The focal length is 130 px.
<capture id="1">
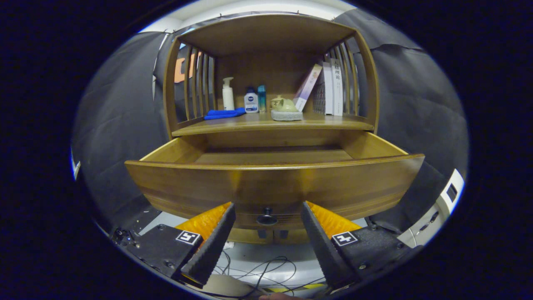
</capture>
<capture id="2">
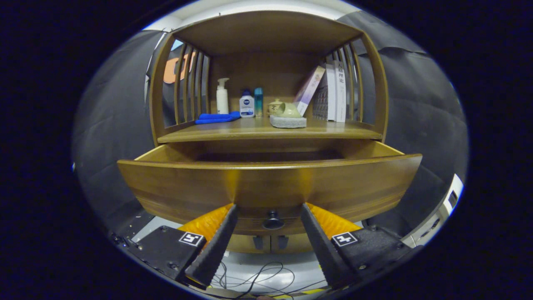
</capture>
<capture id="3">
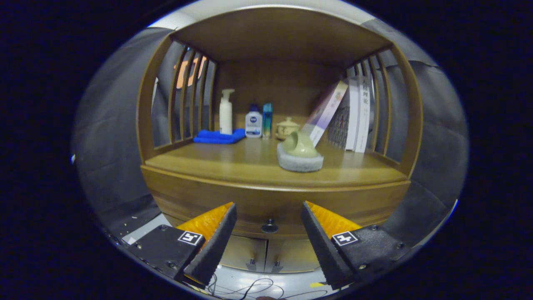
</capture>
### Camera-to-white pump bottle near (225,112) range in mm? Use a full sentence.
From where the picture was taken, the white pump bottle near (225,112) is about 415 mm away.

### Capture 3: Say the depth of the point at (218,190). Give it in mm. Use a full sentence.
The point at (218,190) is at a depth of 166 mm.

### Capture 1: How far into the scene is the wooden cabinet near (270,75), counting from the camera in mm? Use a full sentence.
The estimated depth of the wooden cabinet near (270,75) from the camera is 519 mm.

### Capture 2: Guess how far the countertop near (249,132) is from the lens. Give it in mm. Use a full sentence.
The camera depth at the countertop near (249,132) is 240 mm.

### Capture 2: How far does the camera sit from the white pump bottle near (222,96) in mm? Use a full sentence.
Along the camera's viewing axis, the white pump bottle near (222,96) is 450 mm out.

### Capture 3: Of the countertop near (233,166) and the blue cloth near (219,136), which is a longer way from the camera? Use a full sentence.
Depth comparison of the countertop near (233,166) and the blue cloth near (219,136): the farther is the blue cloth.

